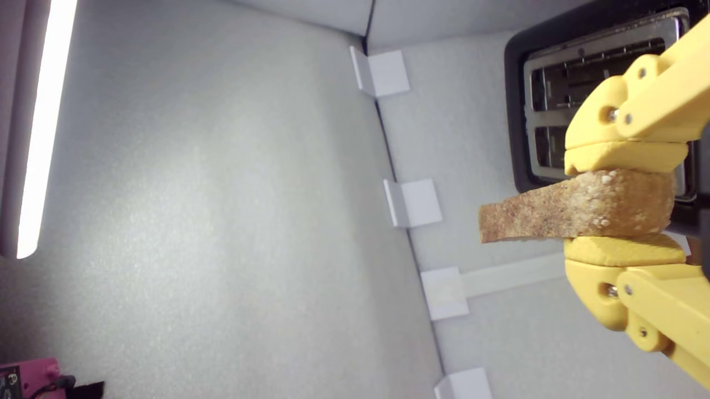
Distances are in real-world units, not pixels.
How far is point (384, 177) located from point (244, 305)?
30.8 cm

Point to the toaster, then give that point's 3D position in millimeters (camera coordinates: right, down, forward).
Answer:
(516, 111), at (259, -138, 611)

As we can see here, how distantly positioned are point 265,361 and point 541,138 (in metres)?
0.466

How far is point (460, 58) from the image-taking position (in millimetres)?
743

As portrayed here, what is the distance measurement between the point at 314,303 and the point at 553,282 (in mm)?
414

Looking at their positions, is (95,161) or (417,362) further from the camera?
(417,362)

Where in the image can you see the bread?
[577,213]

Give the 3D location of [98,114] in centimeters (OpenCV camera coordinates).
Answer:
(-25.8, -9.7, 44.5)

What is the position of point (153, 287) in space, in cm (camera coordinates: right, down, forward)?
(-19.0, 8.4, 42.4)

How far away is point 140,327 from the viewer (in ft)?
1.349

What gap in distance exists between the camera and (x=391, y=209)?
636mm

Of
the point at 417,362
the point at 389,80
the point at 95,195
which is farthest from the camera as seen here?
the point at 389,80

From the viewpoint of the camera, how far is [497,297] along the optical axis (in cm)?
66.1

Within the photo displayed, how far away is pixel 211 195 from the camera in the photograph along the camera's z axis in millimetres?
469

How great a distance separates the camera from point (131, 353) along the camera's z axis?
403mm

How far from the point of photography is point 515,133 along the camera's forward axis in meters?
0.624

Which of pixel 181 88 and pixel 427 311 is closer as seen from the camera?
pixel 181 88

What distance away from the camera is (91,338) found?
0.393 metres

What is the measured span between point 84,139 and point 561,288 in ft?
2.288
